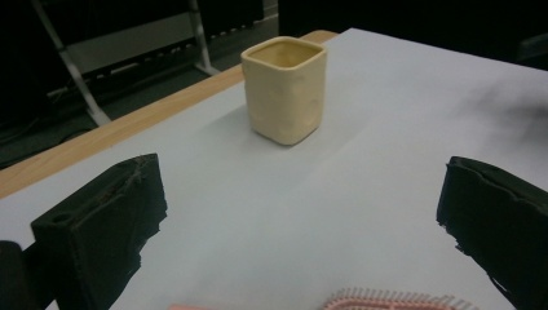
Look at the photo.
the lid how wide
The camera can't see the lid from here.
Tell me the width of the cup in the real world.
approx. 9.8 cm
